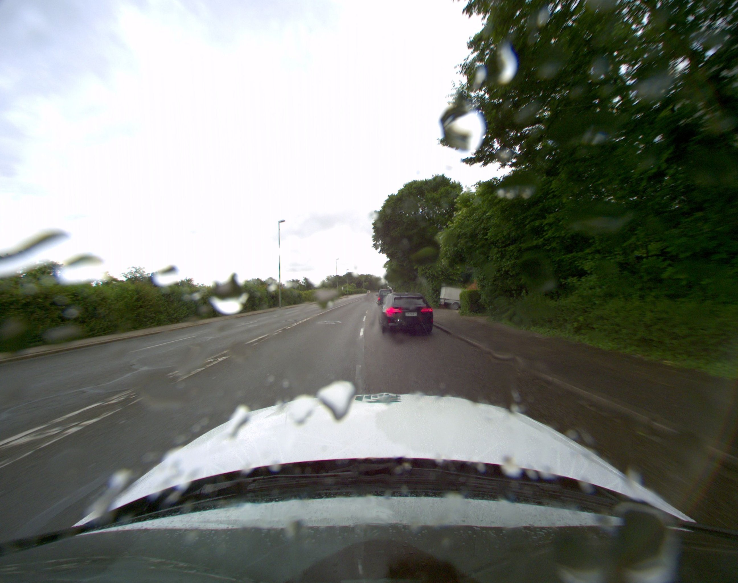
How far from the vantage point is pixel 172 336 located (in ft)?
38.4

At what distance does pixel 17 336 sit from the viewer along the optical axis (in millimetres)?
9516

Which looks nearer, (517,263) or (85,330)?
(517,263)

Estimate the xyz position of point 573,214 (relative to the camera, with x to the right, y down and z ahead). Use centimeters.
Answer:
(474, -178, 656)

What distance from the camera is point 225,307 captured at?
75.2 feet

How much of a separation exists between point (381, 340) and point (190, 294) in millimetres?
16679

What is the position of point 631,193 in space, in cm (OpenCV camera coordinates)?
(473, -176, 508)

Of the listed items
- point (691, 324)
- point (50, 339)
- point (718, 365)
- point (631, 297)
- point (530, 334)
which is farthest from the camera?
point (50, 339)

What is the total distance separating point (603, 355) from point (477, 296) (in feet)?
30.0

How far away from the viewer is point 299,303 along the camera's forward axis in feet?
143

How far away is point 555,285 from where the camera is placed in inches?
379

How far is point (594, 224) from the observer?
22.1 feet

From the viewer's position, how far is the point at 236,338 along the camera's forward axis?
9.84 metres

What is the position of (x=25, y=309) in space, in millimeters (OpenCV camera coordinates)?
(-12809, 722, 10135)

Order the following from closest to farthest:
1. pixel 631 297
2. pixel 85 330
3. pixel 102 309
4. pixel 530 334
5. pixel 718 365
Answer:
pixel 718 365 → pixel 631 297 → pixel 530 334 → pixel 85 330 → pixel 102 309

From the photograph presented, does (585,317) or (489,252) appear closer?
(585,317)

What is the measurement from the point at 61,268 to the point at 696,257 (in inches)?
3999

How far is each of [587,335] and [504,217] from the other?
170 inches

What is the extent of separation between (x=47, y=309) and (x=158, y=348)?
634 cm

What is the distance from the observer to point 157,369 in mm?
5874

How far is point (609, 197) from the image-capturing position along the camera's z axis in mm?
5152

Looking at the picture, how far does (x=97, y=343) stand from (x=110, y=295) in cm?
380

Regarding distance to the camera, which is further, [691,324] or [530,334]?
[530,334]
